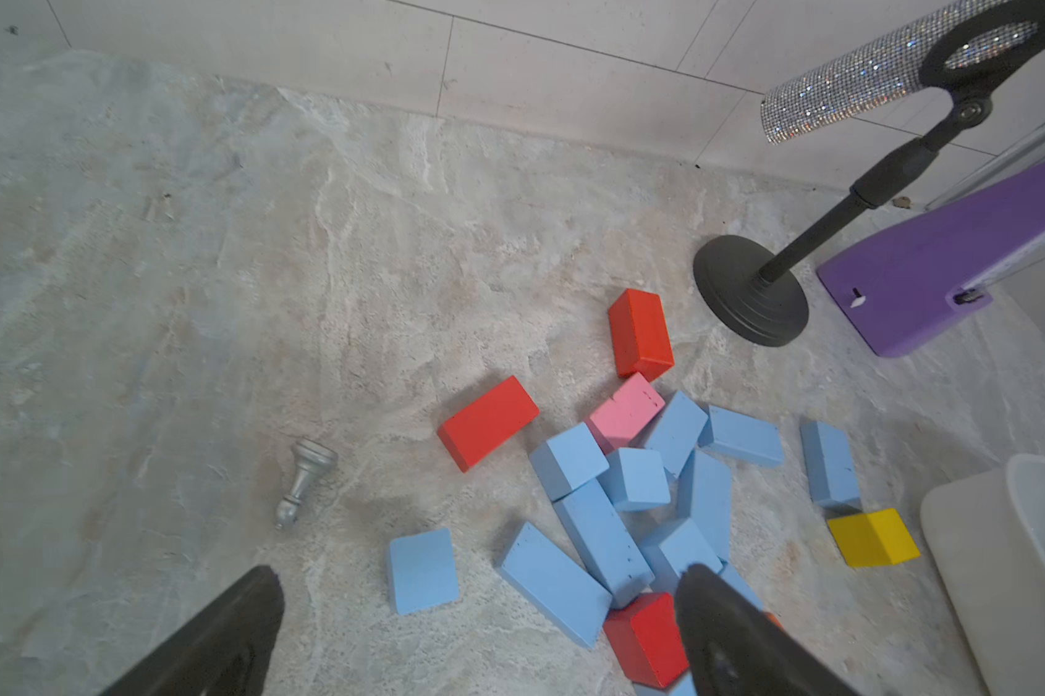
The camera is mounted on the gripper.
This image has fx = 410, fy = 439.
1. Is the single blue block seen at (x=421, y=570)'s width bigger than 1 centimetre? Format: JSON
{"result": true}
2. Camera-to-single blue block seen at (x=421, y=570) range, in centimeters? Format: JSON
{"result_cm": 18.7}
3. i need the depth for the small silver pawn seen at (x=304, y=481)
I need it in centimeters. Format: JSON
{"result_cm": 20.7}
